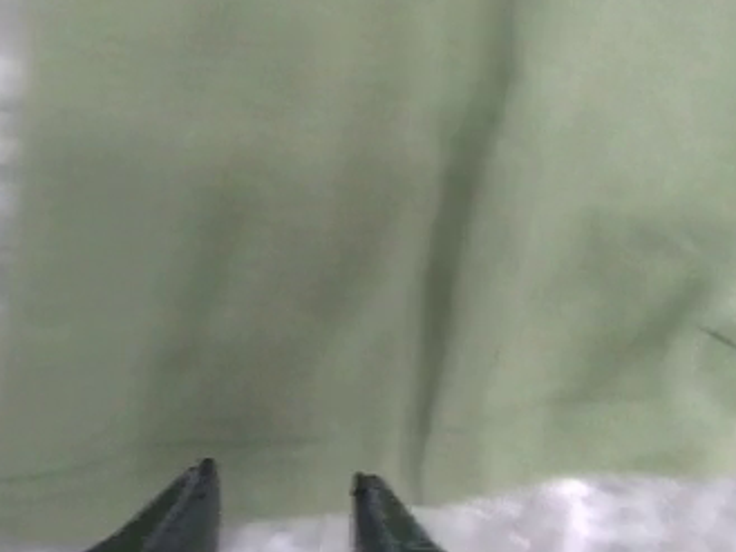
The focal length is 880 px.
Distance from the end of the fingers to the olive cloth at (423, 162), please. Answer in a sentence. -> The Euclidean distance from the gripper fingertips to the olive cloth is 4.4 inches.
